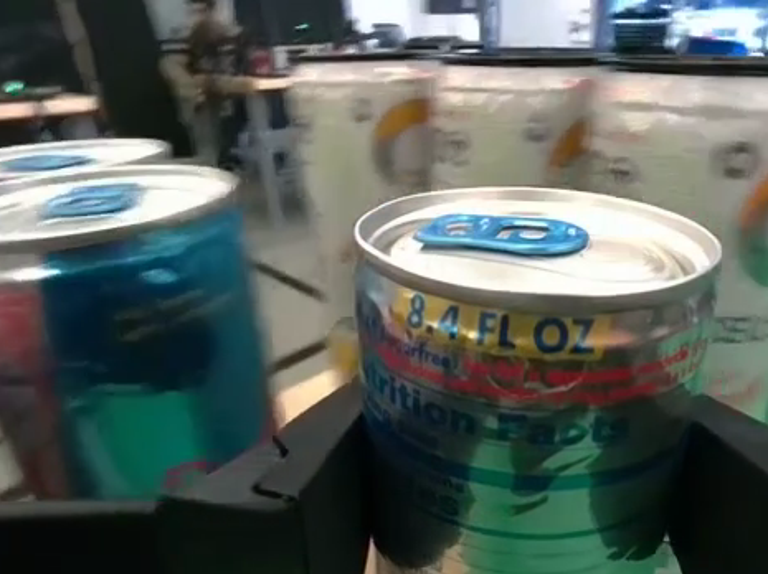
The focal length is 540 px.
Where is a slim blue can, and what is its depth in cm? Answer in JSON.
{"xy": [532, 380], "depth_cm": 6.4}
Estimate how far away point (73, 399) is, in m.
0.094
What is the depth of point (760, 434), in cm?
7.5
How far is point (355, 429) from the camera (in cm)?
8.0
